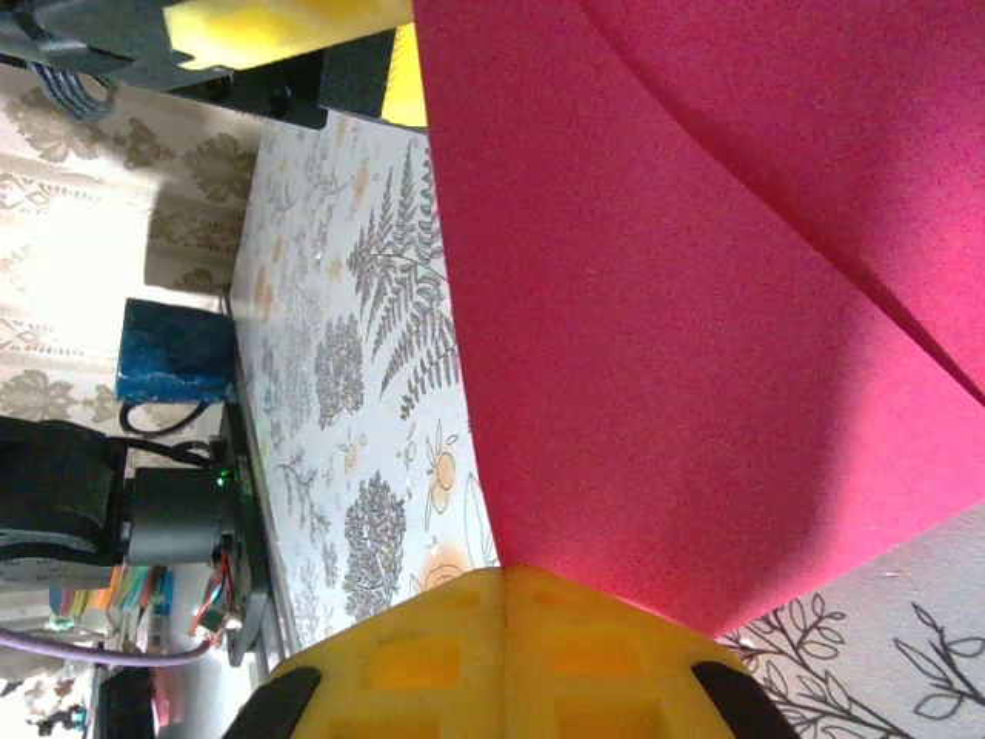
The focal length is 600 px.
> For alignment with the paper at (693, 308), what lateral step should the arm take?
That's 2.6 cm right.
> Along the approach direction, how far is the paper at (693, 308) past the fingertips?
That'd be 1.0 cm.
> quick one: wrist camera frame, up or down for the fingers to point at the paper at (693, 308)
Head up to aim at the paper at (693, 308).
